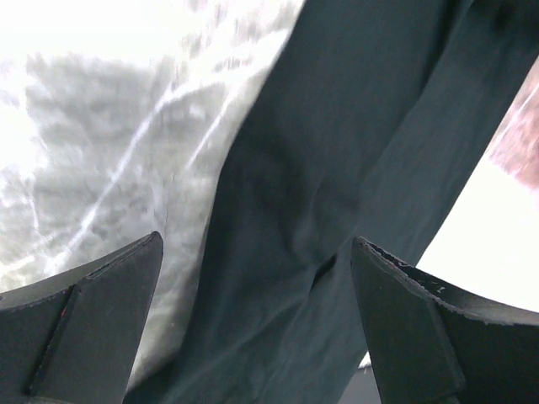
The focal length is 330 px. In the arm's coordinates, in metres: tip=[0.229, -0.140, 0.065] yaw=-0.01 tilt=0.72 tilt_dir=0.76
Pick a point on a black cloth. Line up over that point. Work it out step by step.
Black cloth: at (386, 96)
Where the gripper would land: (207, 201)
Offset right in the picture ~ 0.135 m
Offset up in the picture ~ 0.054 m
Picture right, in the arm's axes = (cos(yaw), sin(yaw)) = (cos(-0.01), sin(-0.01)) = (1.000, -0.010)
Picture up, in the arm's axes = (-sin(yaw), cos(yaw)) = (0.010, 1.000)
Move = offset right * picture right + offset up * picture up = 0.135 * (1.000, -0.010) + 0.054 * (0.010, 1.000) = (0.136, 0.053) m
Target = tip + move = (0.229, -0.140) + (0.136, 0.053) = (0.365, -0.087) m
Distance to move = sqrt(0.136**2 + 0.053**2) = 0.146 m
Lined up before moving (within 0.02 m)? 0.146 >= 0.02, so no
